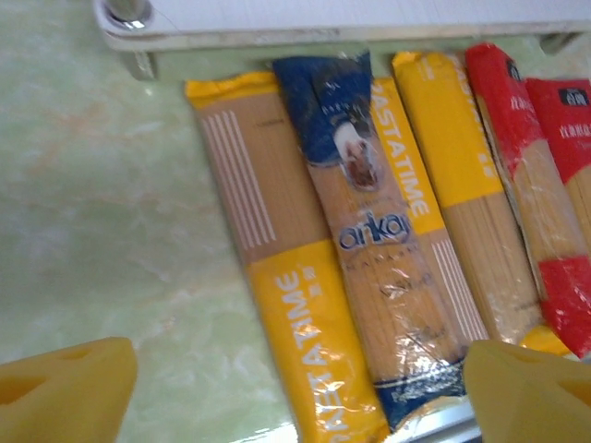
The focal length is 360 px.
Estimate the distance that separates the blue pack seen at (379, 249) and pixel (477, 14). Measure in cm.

23.9 cm

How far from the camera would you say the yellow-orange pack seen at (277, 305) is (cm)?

25.9 cm

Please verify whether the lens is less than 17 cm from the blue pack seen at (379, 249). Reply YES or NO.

NO

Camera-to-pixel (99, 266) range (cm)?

25.9 cm

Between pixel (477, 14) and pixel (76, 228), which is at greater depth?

pixel (477, 14)

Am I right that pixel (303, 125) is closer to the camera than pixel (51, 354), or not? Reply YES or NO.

NO

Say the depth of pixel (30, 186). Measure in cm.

26.0 cm

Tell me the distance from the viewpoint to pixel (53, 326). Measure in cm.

24.3 cm

